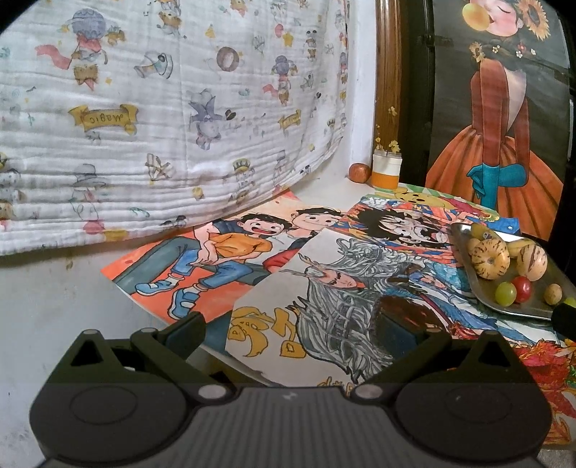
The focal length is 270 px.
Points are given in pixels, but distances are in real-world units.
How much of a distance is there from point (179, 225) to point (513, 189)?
106.0cm

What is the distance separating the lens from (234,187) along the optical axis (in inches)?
13.68

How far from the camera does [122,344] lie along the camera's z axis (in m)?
0.078

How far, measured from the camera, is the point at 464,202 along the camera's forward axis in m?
0.640

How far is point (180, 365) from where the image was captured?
2.79 inches

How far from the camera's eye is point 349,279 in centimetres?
26.3

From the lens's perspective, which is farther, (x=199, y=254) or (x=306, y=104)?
(x=306, y=104)

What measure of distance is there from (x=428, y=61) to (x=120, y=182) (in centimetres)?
103.5

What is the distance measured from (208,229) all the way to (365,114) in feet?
2.105

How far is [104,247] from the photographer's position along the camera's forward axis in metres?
0.236

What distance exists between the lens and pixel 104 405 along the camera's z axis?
44 millimetres

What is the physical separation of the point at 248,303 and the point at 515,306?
283 mm

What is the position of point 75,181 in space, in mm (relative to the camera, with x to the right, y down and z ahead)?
(-193, -62, 177)

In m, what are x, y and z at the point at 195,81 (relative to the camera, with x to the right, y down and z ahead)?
(-0.106, -0.189, 0.243)

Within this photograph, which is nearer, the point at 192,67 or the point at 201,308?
the point at 201,308

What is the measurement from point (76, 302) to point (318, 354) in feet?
0.762

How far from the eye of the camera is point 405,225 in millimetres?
432

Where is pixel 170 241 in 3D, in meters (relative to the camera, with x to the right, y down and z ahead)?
(-0.145, -0.010, 0.300)

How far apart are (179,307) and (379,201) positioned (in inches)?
18.81

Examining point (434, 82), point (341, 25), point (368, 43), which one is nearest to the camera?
point (341, 25)

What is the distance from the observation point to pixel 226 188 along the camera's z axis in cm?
33.6

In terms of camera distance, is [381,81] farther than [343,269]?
Yes

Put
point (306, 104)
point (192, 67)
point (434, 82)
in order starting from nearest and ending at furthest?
point (192, 67), point (306, 104), point (434, 82)
